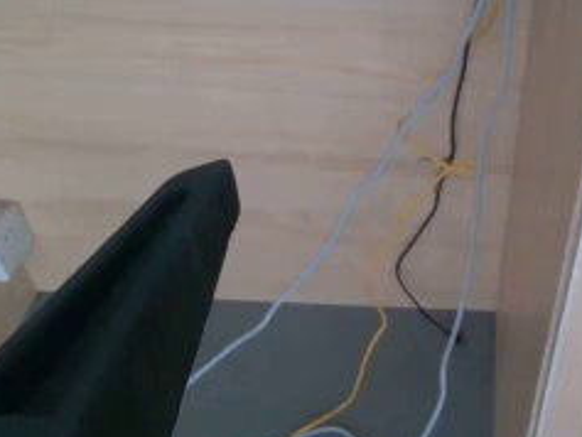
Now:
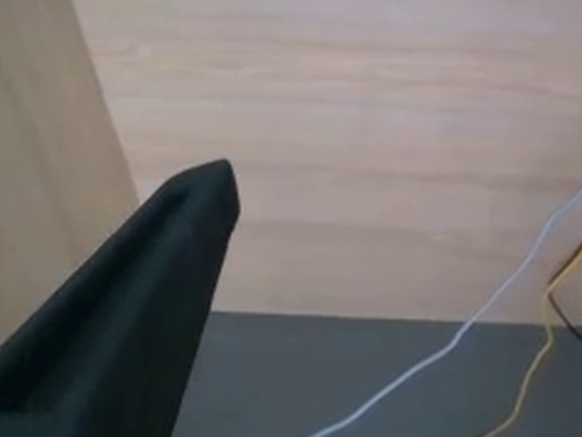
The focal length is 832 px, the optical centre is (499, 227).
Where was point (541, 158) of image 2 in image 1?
[365, 137]
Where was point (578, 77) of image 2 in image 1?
[385, 54]
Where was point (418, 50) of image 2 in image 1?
[221, 25]
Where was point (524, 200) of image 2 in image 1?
[357, 180]
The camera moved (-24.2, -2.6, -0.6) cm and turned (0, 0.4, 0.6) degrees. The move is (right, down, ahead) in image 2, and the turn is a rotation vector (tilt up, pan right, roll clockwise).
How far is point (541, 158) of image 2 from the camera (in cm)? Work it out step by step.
Match in image 1: (365, 137)
Lens distortion: small
Without the rotation = (365, 137) rotated by (0, -0.4, -0.6) degrees = (358, 138)
Parallax in x = 358 - 541 = -183 px
Pixels from centre = 358 - 499 = -141 px
Depth = (focal length × move right - pixels from centre × move ahead) / parallax = (832 × (-24.2) - (-141) × (-0.6)) / (-183) = (-20134.4 - 84.6) / (-183) = -20219 / (-183) = 110.5 cm
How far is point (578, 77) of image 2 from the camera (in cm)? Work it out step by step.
Match in image 1: (385, 54)
Lens distortion: small
Without the rotation = (385, 54) rotated by (0, -0.4, -0.6) degrees = (377, 55)
Parallax in x = 377 - 578 = -201 px
Pixels from centre = 377 - 499 = -122 px
Depth = (focal length × move right - pixels from centre × move ahead) / parallax = (832 × (-24.2) - (-122) × (-0.6)) / (-201) = (-20134.4 - 73.2) / (-201) = -20207.6 / (-201) = 100.5 cm
